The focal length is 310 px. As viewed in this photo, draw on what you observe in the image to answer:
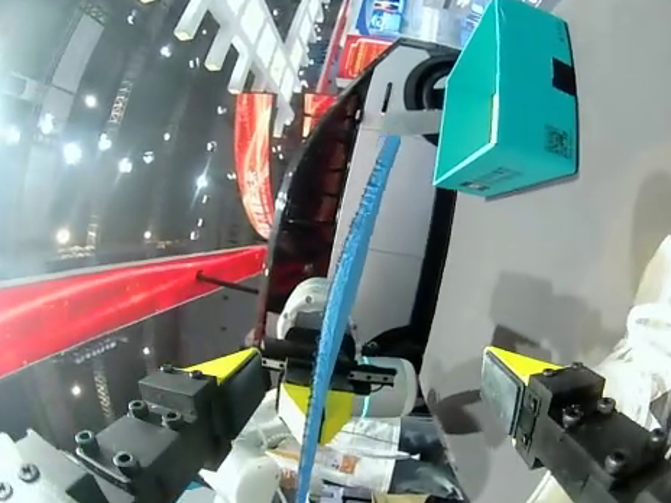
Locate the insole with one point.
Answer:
[350,275]

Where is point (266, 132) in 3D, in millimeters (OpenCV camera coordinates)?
(-1391, -2312, 5607)

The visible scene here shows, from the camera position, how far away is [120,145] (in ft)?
13.160

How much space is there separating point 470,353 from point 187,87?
6247 mm

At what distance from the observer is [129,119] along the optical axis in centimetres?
399.9

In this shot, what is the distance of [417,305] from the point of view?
2.616 metres

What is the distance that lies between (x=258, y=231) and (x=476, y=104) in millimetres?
5472

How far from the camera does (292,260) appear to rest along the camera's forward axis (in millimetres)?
2785

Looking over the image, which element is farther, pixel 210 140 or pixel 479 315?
pixel 210 140

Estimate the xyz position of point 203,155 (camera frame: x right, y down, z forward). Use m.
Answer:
(-2.682, -1.876, 5.524)

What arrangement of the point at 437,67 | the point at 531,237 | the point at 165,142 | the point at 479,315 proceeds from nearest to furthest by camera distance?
1. the point at 531,237
2. the point at 479,315
3. the point at 437,67
4. the point at 165,142

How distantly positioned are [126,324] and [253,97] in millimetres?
5008

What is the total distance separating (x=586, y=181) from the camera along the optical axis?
0.297 metres

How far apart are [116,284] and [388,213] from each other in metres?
4.639

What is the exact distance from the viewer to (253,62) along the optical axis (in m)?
5.596

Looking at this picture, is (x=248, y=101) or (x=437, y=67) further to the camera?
(x=248, y=101)

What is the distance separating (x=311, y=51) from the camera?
18.446 ft

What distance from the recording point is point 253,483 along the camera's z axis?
1.332 ft
